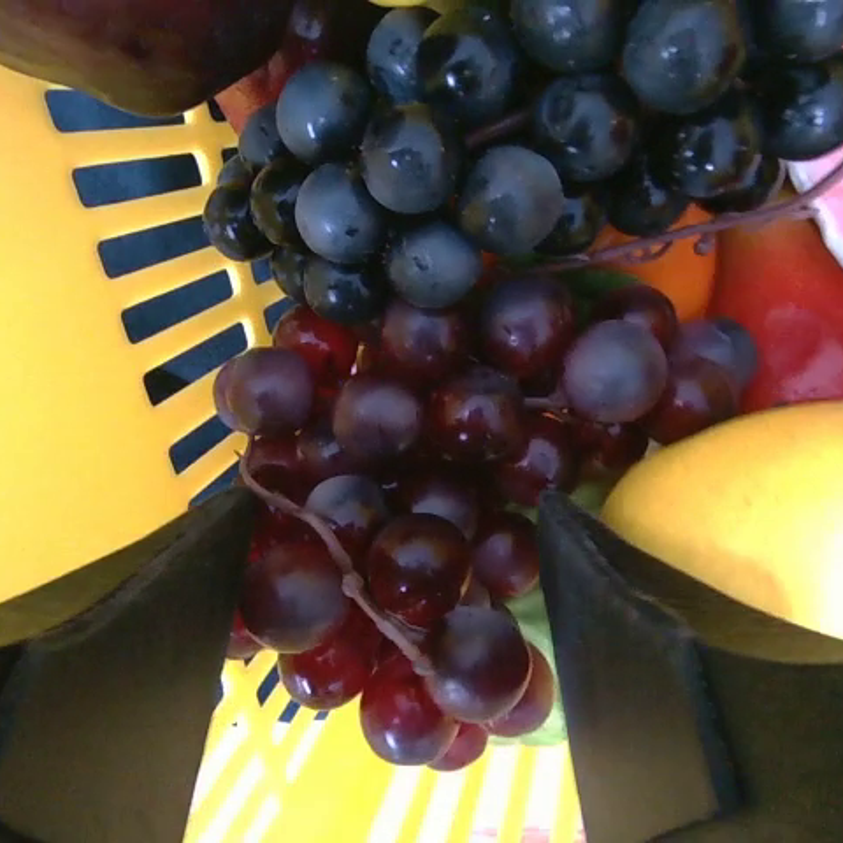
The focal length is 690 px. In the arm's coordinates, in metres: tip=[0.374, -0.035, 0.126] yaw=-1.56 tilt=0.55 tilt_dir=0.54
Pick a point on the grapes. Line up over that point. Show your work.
Grapes: at (427, 457)
Where the gripper would land: (392, 506)
Error right in the picture ≈ 0.007 m
Error up in the picture ≈ 0.012 m
Picture right, in the arm's axes = (cos(yaw), sin(yaw)) = (cos(-1.56), sin(-1.56)) = (0.011, -1.000)
Picture up, in the arm's axes = (-sin(yaw), cos(yaw)) = (1.000, 0.011)
Move = error right * picture right + error up * picture up = 0.007 * (0.011, -1.000) + 0.012 * (1.000, 0.011) = (0.012, -0.007) m
Target = tip + move = (0.374, -0.035) + (0.012, -0.007) = (0.386, -0.042) m
Distance to move = sqrt(0.012^2 + (-0.007)^2) = 0.014 m
Lined up before moving (within 0.02 m)? 0.014 < 0.02, so yes
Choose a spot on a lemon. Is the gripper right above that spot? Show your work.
Lemon: at (814, 511)
Where the gripper would land: (392, 506)
Error right in the picture ≈ 0.077 m
Error up in the picture ≈ 0.019 m
Picture right, in the arm's axes = (cos(yaw), sin(yaw)) = (cos(-1.56), sin(-1.56)) = (0.011, -1.000)
Picture up, in the arm's axes = (-sin(yaw), cos(yaw)) = (1.000, 0.011)
Move = error right * picture right + error up * picture up = 0.077 * (0.011, -1.000) + 0.019 * (1.000, 0.011) = (0.020, -0.077) m
Target = tip + move = (0.374, -0.035) + (0.020, -0.077) = (0.394, -0.112) m
Distance to move = sqrt(0.020^2 + (-0.077)^2) = 0.080 m
Lined up (within 0.02 m)? 0.080 >= 0.02, so no
